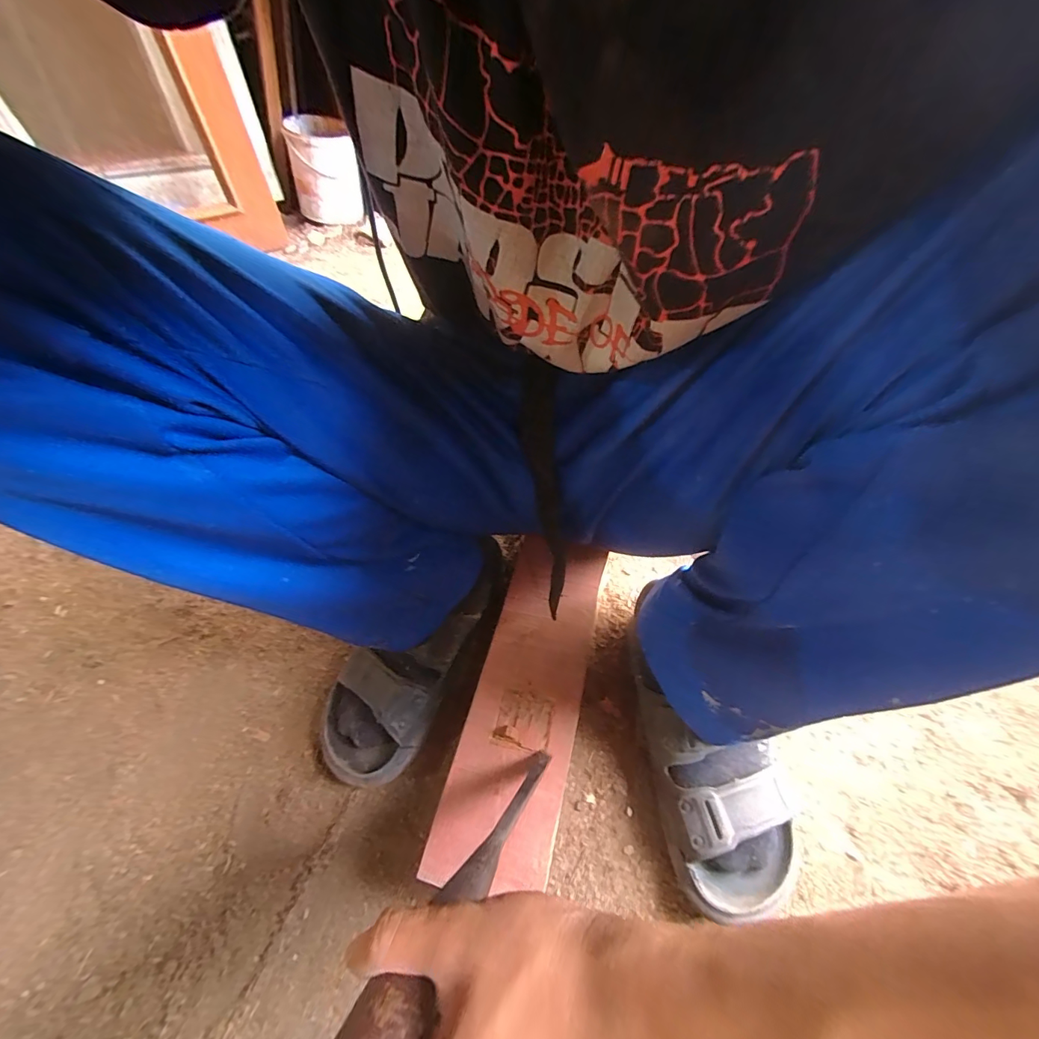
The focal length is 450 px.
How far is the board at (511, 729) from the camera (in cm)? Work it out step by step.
Edge pixels: (575, 549), (502, 892)
True size ~ 33.0 cm
Size in pixels = sqrt((575 - 502)**2 + (892 - 549)**2) = 351 px
Depth = focal length * true size / size in pixels = 450 * 33.0 / 351 = 42.3 cm
